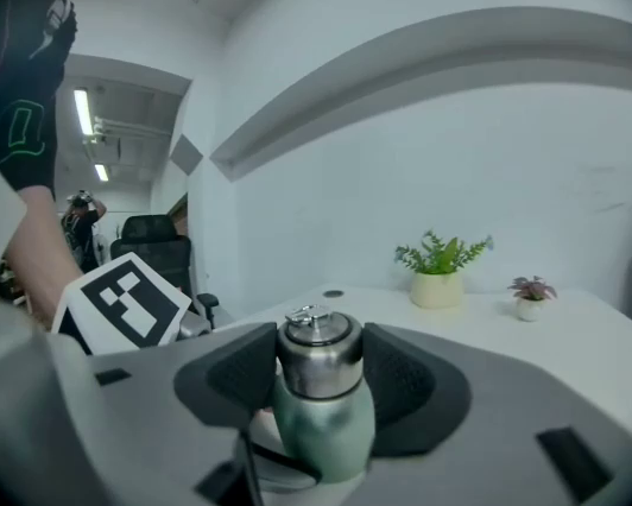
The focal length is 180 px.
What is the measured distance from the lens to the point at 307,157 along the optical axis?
0.666m

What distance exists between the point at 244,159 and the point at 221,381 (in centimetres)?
113.7

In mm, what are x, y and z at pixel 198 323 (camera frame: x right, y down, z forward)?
(-87, 54, 117)

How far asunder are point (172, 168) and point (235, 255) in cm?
192.0

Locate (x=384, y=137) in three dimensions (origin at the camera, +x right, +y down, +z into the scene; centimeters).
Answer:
(21.7, -36.1, 47.5)

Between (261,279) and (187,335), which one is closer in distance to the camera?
(187,335)

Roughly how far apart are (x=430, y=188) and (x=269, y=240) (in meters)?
0.721

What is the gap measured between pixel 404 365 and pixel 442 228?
486mm

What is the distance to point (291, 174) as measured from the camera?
28.70 inches

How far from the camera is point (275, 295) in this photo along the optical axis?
90.6 centimetres

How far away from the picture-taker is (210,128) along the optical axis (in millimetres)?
902

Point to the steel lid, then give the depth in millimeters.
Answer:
(320, 350), 101 millimeters

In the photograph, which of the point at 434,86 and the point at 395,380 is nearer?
the point at 395,380

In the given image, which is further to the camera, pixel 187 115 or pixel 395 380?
pixel 187 115

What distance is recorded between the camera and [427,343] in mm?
74

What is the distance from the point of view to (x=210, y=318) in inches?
36.11

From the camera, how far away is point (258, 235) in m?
0.926

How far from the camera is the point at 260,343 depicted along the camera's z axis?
3.76 inches
